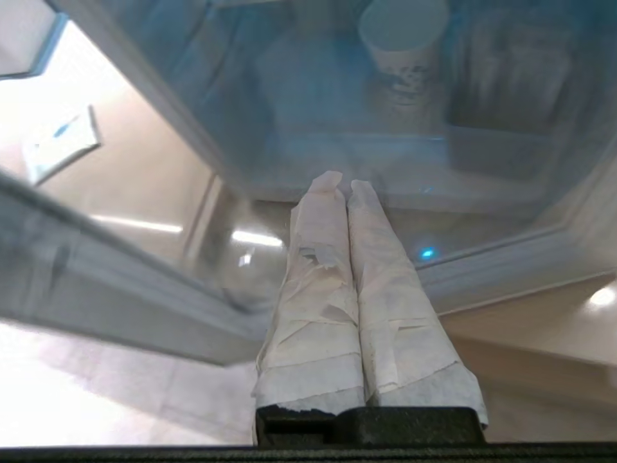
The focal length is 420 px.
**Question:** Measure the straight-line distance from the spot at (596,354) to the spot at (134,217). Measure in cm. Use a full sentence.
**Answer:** distance from the spot at (596,354) to the spot at (134,217) is roughly 53.1 centimeters

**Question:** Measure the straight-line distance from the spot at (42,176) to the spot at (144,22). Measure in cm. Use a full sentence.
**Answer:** distance from the spot at (42,176) to the spot at (144,22) is roughly 46.3 centimeters

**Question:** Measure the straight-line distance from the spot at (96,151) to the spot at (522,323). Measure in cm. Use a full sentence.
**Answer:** distance from the spot at (96,151) to the spot at (522,323) is roughly 61.5 centimeters

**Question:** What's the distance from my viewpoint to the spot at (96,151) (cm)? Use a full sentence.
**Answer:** The spot at (96,151) appears at a camera distance of 63.3 centimeters.

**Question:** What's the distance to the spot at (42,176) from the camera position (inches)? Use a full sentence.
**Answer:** The z-distance from the camera to the spot at (42,176) is 25.4 inches.

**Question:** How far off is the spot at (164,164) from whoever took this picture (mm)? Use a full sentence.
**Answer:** The spot at (164,164) has a depth from the camera of 578 millimeters.

